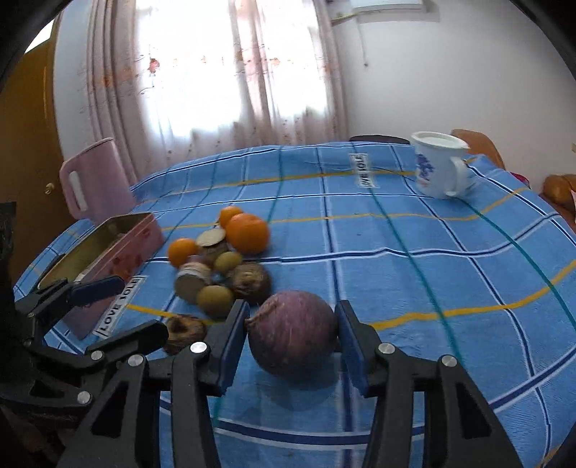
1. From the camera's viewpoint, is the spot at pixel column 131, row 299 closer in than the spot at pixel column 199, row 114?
yes
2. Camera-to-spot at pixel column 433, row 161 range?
The spot at pixel column 433, row 161 sits about 10.4 inches away.
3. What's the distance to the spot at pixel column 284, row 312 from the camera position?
Approximately 3.9 inches.
